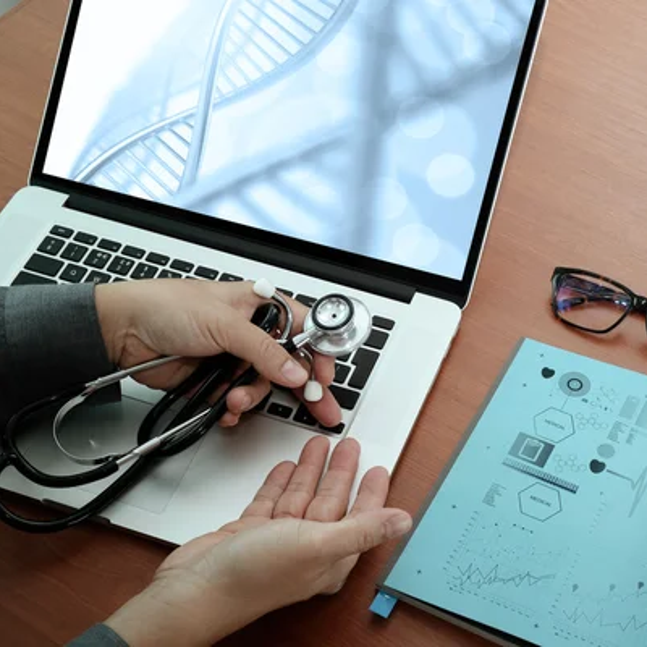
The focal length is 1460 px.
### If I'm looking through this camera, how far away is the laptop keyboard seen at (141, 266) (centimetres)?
The distance from the camera to the laptop keyboard seen at (141, 266) is 111.2 cm.

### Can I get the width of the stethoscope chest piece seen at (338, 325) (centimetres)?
The width of the stethoscope chest piece seen at (338, 325) is 4.3 cm.

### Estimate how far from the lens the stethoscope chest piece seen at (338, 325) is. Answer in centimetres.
Looking through the camera, the stethoscope chest piece seen at (338, 325) is about 98.9 cm away.

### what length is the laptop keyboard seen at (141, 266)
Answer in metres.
The estimated length of the laptop keyboard seen at (141, 266) is 0.269 m.

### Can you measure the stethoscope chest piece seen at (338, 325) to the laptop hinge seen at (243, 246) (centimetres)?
Straight-line distance, the stethoscope chest piece seen at (338, 325) to the laptop hinge seen at (243, 246): 17.3 cm.

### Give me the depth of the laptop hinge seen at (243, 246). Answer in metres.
The laptop hinge seen at (243, 246) lies at roughly 1.125 m from the camera.

